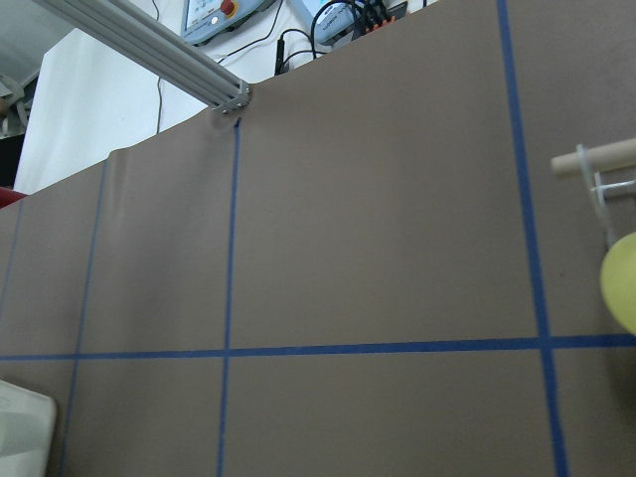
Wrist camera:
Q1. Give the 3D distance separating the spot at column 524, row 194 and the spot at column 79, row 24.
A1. 52.9 centimeters.

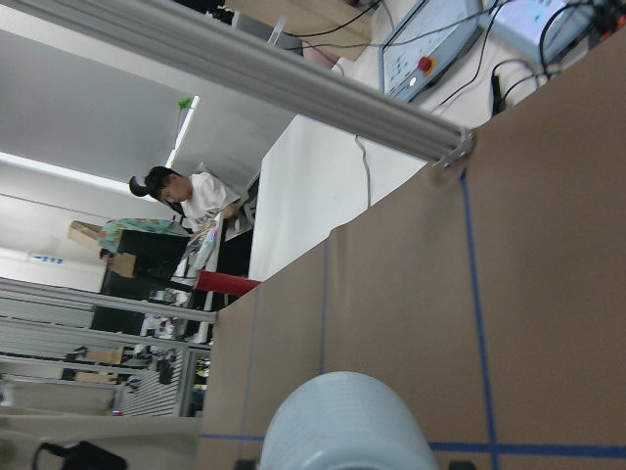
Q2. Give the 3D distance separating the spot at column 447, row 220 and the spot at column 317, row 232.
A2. 65.5 centimeters.

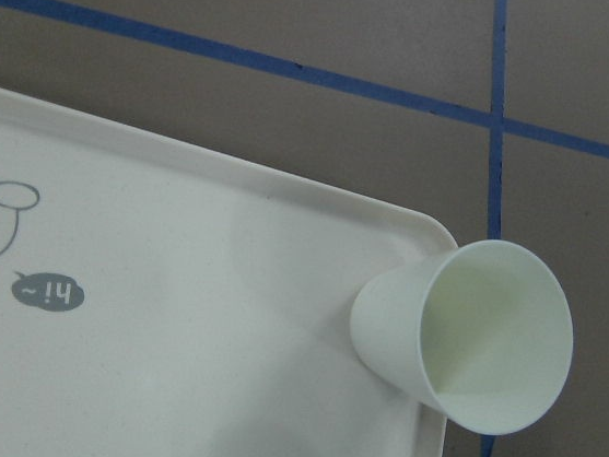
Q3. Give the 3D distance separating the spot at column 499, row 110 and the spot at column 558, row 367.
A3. 17.8 centimeters.

